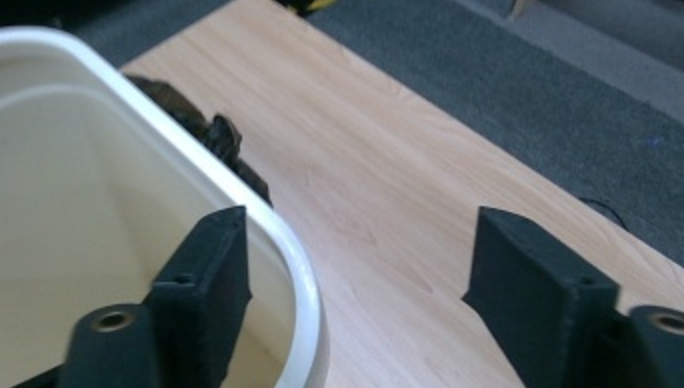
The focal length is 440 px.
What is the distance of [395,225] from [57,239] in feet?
1.022

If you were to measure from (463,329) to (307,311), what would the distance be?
33.2 centimetres

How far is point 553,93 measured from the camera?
1.377 meters

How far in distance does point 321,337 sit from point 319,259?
0.333m

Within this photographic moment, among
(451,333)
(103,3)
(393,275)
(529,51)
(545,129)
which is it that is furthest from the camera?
(103,3)

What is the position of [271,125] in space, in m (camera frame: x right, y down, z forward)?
(-0.086, -0.083, 0.523)

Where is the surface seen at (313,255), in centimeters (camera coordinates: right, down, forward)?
(-2.9, 6.2, 43.5)

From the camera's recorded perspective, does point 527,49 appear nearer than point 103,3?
Yes

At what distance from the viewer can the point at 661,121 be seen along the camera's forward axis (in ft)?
4.322

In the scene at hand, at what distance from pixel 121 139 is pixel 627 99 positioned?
1545 mm

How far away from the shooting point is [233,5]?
64.5 cm

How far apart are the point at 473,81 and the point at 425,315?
115.2 cm

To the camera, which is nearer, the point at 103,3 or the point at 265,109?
the point at 265,109

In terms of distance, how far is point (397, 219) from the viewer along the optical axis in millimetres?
457

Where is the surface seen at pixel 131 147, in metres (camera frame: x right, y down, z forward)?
(-0.089, -0.020, 0.180)

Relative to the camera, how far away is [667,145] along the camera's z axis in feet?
4.172

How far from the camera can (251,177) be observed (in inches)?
15.64

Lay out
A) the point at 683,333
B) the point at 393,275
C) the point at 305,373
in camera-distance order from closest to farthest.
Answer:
the point at 683,333
the point at 305,373
the point at 393,275

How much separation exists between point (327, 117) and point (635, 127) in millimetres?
1172

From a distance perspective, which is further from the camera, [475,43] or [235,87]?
[475,43]

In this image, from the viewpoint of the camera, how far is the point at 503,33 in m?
1.517

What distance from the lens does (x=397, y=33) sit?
4.991 feet

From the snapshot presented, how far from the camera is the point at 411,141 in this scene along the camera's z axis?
0.512m
